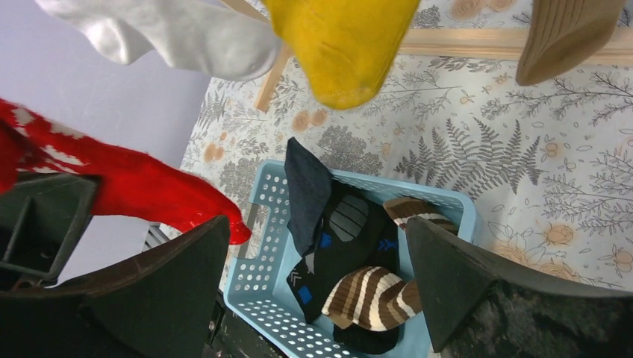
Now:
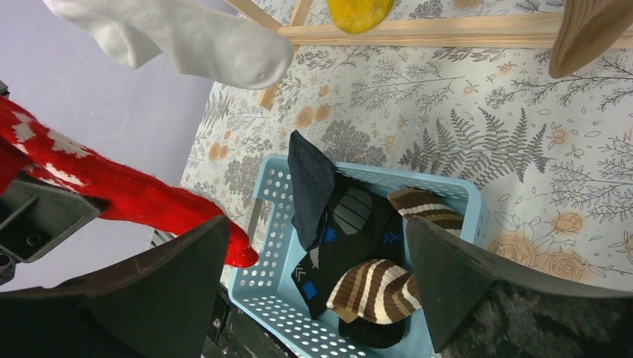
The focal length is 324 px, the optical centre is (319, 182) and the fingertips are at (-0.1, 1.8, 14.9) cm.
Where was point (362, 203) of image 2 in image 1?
[358, 210]
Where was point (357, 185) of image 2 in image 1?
[353, 192]
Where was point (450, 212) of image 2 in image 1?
[445, 221]
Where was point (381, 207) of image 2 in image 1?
[376, 215]
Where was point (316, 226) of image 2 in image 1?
[312, 232]
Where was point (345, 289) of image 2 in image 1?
[341, 296]
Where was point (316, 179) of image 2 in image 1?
[312, 185]
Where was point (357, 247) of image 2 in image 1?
[353, 254]
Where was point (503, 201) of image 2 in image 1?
[497, 212]
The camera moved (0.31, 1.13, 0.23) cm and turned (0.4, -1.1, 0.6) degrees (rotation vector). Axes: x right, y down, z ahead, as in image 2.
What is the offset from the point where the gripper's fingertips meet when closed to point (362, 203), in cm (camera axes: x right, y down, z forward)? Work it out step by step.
Match in image 1: (358, 210)
Lens distortion: small
With the camera's turn undone = (358, 210) rotated by (-0.4, 1.1, -0.6) degrees = (365, 212)
Disparity in y = 212 − 203 = 9 px, too small to triangulate
Estimated depth ≈ 38.6 cm
Right of the camera = (x − centre x) × depth ÷ focal length = (362 − 319) × 38.6 ÷ 324 = 5.1 cm
Down from the camera = (y − centre y) × depth ÷ focal length = (203 − 182) × 38.6 ÷ 324 = 2.5 cm
Offset = (right, down, depth) − fingertips = (5.1, 2.5, 38.6) − (-0.1, 1.8, 14.9) = (5.2, 0.7, 23.7) cm
Would closing now pinch that exact spot? no
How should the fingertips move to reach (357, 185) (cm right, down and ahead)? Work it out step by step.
Match in image 1: (353, 192)
Lens distortion: small
With the camera's turn undone = (353, 192) rotated by (-0.4, 1.1, -0.6) degrees = (359, 194)
Disparity in y = 194 − 185 = 9 px, too small to triangulate
Estimated depth ≈ 40.1 cm
Right of the camera = (x − centre x) × depth ÷ focal length = (357 − 319) × 40.1 ÷ 324 = 4.7 cm
Down from the camera = (y − centre y) × depth ÷ focal length = (185 − 182) × 40.1 ÷ 324 = 0.4 cm
Offset = (right, down, depth) − fingertips = (4.7, 0.4, 40.1) − (-0.1, 1.8, 14.9) = (4.8, -1.4, 25.2) cm
Would closing now pinch that exact spot? no
